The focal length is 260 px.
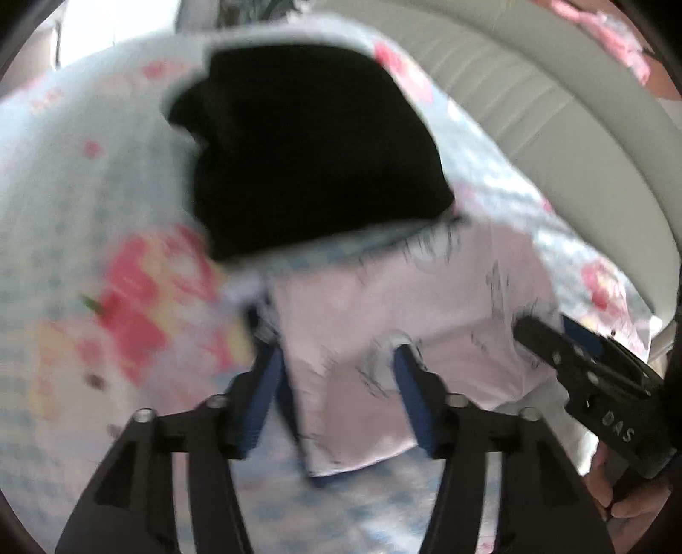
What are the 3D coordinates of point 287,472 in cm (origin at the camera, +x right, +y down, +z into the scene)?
(-3.1, 12.3, 13.6)

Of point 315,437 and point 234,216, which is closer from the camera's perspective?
point 315,437

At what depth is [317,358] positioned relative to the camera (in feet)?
0.541

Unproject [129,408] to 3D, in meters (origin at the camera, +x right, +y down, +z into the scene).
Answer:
(-0.137, 0.084, 0.120)

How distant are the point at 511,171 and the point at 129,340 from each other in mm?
535

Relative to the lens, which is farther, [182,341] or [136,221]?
[136,221]

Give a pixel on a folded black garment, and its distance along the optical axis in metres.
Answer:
[307, 149], 0.197 metres

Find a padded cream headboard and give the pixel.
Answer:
(533,98)

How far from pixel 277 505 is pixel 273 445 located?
0.141 ft

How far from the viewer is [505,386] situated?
0.147 meters

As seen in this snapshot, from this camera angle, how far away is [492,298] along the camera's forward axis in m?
0.171

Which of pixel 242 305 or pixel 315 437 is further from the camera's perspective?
pixel 242 305

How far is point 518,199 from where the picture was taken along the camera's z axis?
30.1cm

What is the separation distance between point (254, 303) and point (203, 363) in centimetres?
5.7

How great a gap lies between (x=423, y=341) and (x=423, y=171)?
0.157 m

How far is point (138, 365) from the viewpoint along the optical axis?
138 mm

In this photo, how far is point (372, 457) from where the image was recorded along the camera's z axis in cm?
13.4

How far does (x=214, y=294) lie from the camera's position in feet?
0.602

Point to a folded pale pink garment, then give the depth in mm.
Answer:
[384,307], 175 mm

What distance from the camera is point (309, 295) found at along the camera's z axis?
17.6cm
